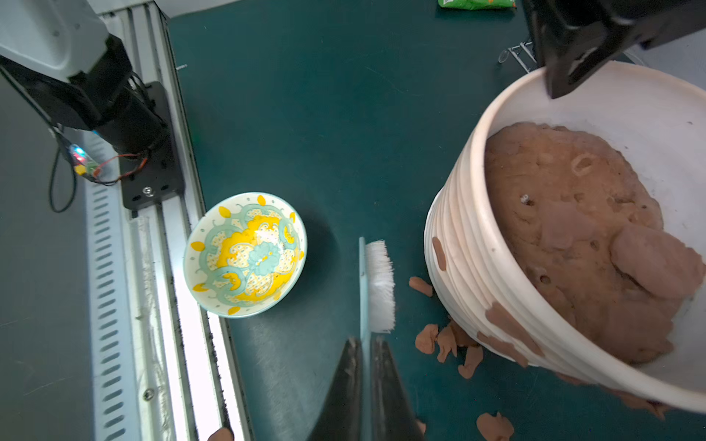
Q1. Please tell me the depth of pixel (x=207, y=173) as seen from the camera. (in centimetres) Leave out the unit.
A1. 35.1

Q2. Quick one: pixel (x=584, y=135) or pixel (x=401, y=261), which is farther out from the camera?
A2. pixel (x=401, y=261)

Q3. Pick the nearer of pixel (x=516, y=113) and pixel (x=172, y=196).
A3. pixel (x=516, y=113)

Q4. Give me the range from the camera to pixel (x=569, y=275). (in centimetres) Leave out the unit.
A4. 17.5

